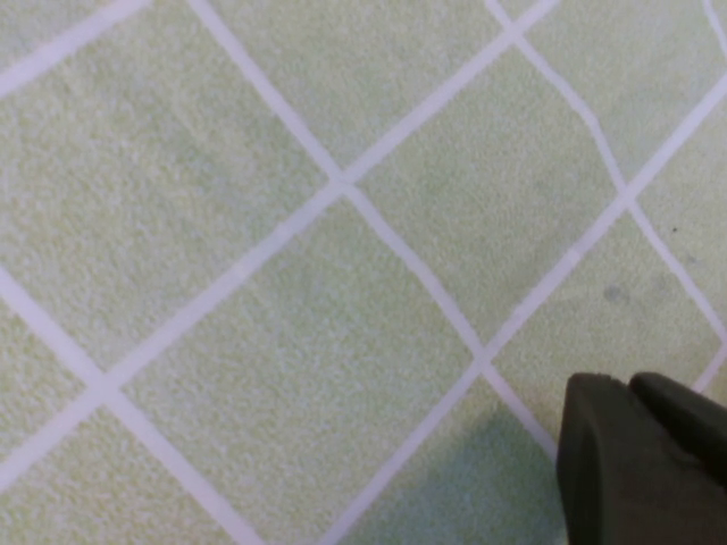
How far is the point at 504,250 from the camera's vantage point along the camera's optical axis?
12.2cm

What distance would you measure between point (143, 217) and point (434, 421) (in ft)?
0.183

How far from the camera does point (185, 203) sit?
0.100 meters

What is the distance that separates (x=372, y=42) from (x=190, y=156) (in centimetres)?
3.8

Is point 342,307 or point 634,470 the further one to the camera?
point 342,307

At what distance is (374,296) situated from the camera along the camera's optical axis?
0.110 meters

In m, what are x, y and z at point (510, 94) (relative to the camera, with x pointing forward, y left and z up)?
(0.126, -0.028, 0.034)

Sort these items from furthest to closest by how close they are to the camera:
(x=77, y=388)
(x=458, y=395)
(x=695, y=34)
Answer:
(x=695, y=34)
(x=458, y=395)
(x=77, y=388)

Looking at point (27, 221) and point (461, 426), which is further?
point (461, 426)

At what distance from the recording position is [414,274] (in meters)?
0.113

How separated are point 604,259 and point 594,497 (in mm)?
53

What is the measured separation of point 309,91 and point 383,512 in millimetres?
68

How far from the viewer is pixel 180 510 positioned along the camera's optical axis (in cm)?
9.5

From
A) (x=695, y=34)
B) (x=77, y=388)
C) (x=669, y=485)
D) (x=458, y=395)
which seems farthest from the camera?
(x=695, y=34)

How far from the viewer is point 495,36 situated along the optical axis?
0.126 m

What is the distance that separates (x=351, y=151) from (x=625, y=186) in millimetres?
59

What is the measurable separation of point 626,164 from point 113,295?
3.92 inches

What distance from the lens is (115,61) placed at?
0.322 feet

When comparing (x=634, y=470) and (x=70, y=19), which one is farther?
(x=70, y=19)

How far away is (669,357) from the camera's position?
0.449ft

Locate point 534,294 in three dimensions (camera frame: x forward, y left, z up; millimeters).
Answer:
(124, -32, -2)

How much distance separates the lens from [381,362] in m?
0.109

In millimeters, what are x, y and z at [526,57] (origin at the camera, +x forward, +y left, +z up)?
(129, -31, 42)
